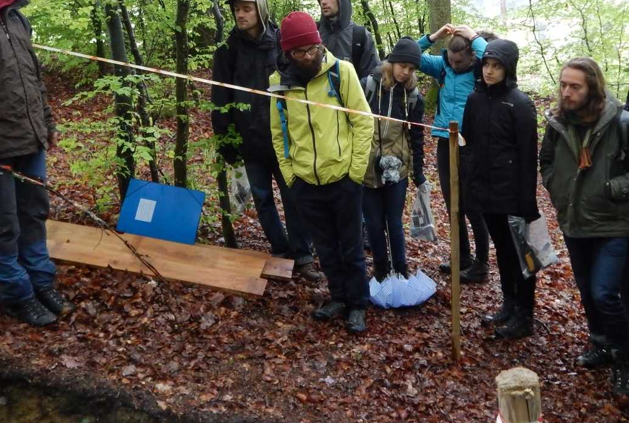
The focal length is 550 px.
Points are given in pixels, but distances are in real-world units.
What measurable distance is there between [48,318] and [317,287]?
215 cm

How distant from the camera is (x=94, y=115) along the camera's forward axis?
952 cm

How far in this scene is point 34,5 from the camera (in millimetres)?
6469

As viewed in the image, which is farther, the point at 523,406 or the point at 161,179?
the point at 161,179

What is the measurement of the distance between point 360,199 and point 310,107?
2.64 feet

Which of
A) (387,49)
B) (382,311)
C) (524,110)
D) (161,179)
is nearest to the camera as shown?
(524,110)

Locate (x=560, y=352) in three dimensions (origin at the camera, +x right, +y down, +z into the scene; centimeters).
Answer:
(201, 115, 439)

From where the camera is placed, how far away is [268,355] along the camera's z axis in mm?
4264

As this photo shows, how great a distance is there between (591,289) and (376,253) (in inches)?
70.1

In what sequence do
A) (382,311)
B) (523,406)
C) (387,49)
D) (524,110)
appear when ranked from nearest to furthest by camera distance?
(523,406)
(524,110)
(382,311)
(387,49)

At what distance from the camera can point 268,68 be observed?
187 inches

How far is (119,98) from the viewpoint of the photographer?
510cm

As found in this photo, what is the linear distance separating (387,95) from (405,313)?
1934mm

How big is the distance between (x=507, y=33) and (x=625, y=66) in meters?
3.16

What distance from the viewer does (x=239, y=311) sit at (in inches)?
185

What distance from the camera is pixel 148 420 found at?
3.75 m

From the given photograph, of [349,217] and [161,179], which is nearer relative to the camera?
[349,217]

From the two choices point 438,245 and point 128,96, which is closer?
point 128,96

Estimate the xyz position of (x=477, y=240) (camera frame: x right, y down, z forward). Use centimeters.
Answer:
(164, 29, 539)

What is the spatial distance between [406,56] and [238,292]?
96.9 inches

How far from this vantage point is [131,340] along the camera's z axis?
4282 millimetres

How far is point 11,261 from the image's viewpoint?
4.04 m

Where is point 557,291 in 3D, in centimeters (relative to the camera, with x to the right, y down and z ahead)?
(261, 85, 571)
